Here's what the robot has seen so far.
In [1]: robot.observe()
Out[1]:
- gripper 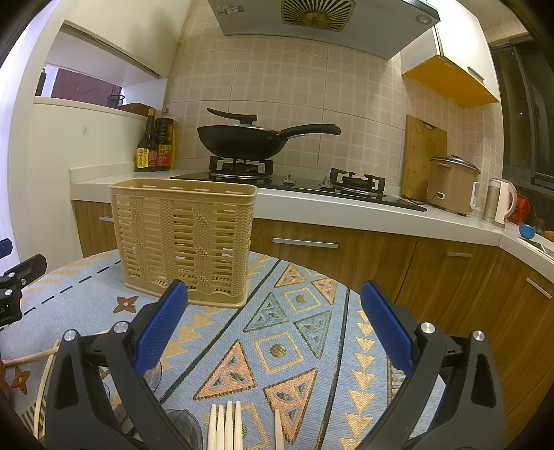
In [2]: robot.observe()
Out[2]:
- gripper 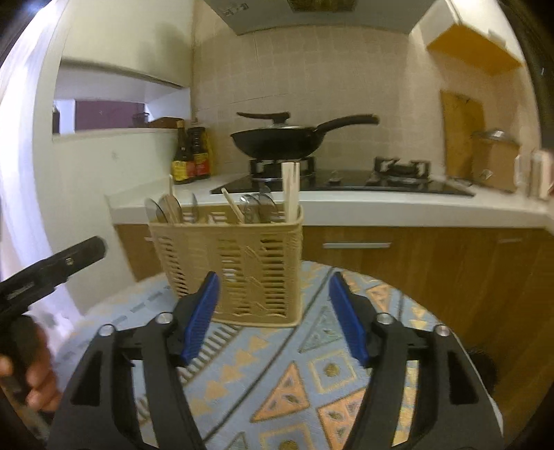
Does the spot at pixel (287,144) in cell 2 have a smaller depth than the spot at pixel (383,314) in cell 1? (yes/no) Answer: No.
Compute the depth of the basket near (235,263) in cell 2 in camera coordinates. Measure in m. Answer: 0.225 m.
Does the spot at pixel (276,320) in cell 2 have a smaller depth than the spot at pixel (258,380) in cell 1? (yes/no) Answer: No.
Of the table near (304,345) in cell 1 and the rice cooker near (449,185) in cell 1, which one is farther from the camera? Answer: The rice cooker.
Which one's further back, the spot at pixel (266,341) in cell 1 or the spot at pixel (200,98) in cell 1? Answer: The spot at pixel (200,98) in cell 1.
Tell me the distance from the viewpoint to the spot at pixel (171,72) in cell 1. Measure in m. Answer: 0.825 m.
